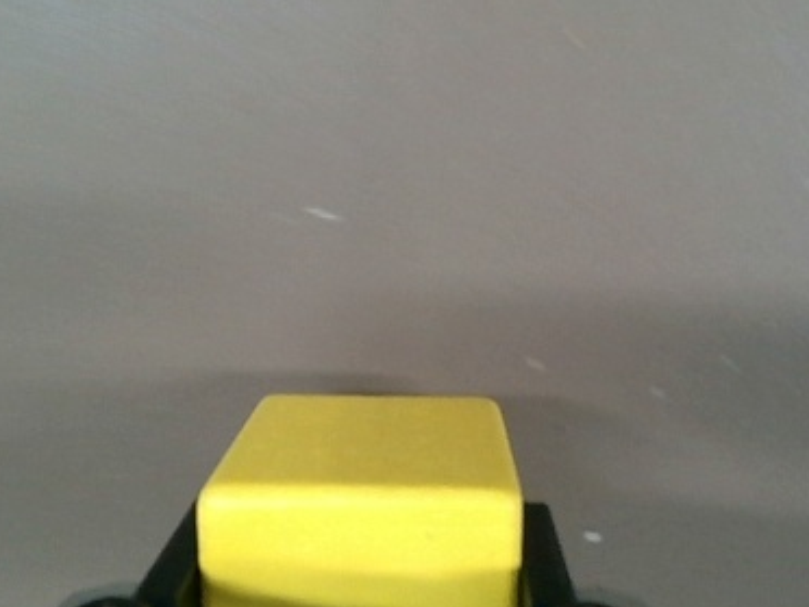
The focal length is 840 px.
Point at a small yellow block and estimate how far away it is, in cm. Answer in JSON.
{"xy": [362, 516], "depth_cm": 12.5}
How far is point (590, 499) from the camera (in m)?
0.21
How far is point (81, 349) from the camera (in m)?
0.21
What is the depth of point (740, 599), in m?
0.21
